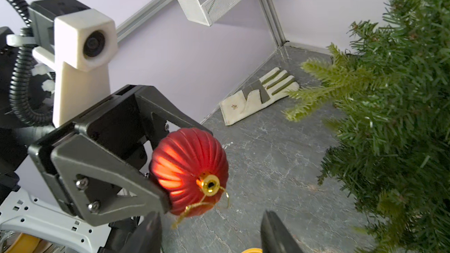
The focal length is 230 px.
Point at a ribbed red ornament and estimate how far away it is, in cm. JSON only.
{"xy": [190, 163], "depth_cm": 13.2}
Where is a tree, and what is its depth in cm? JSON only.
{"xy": [432, 159], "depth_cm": 19.5}
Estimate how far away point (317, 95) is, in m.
0.19
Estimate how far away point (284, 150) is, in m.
0.58
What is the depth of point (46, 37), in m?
0.14
